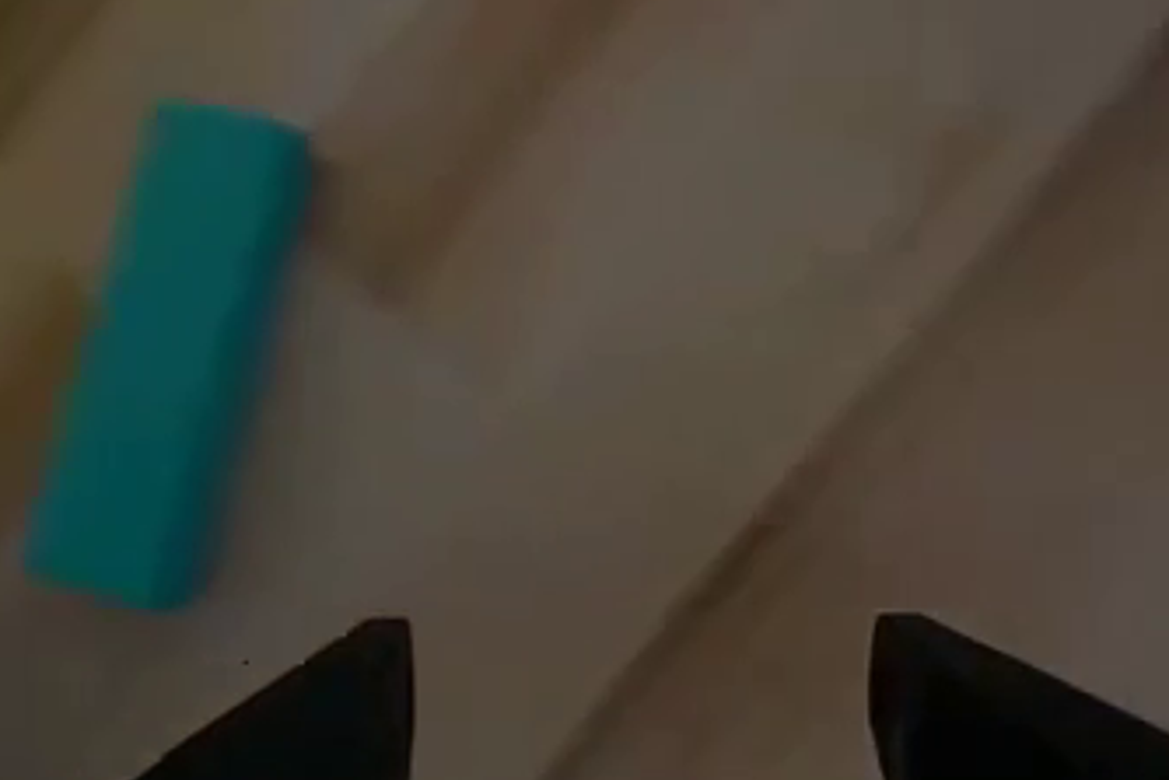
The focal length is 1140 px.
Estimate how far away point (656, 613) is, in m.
0.179
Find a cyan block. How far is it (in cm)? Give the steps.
Position in the image: (169, 351)
Edge pixels: (103, 601), (241, 109)
Apparent span = sqrt((241 - 103)^2 + (601 - 109)^2) = 511 px
Physical span ≈ 7.9 cm
Distance = focal length * physical span / apparent span = 1140 * 7.9 / 511 = 17.6 cm
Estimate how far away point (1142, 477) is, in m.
0.172
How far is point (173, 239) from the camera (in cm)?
17.4
